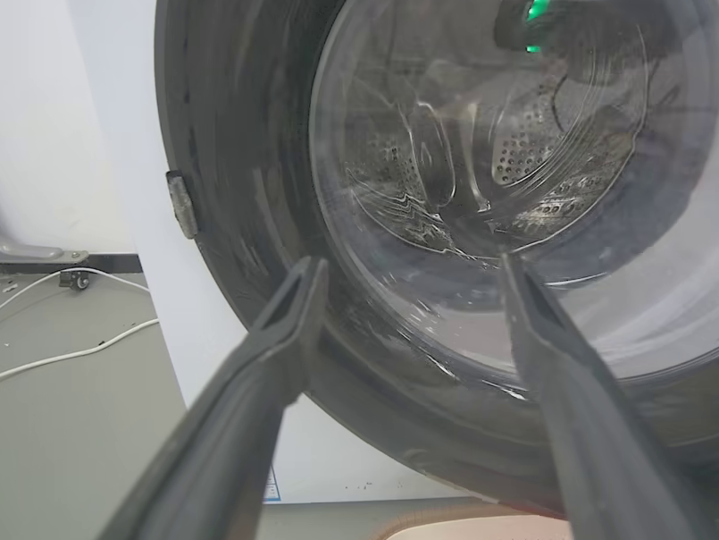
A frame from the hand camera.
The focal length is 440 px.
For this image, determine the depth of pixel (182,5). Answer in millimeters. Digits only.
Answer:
263
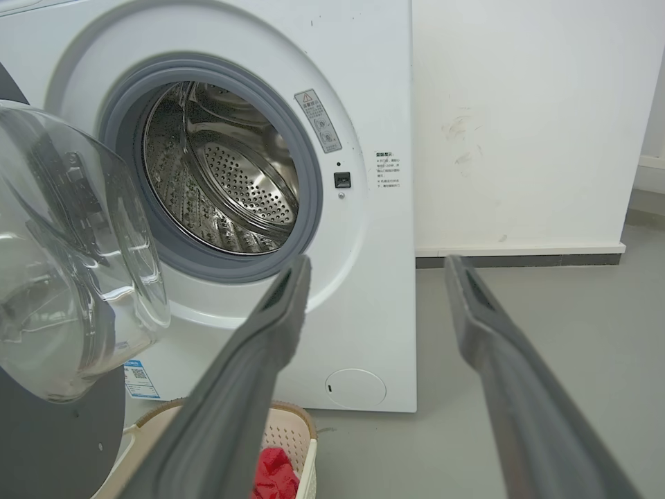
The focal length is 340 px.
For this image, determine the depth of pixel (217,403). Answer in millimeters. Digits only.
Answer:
68
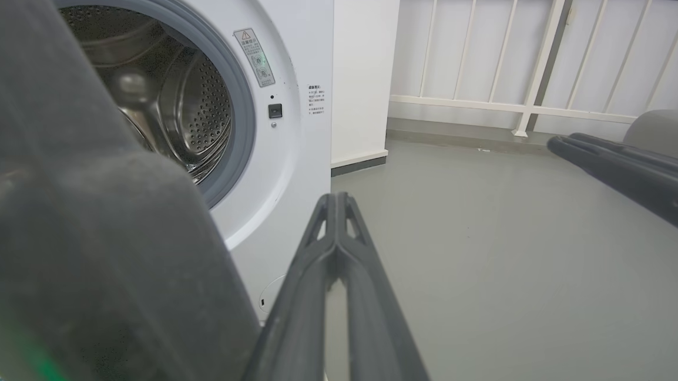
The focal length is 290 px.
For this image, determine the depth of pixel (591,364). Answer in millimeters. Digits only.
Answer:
577
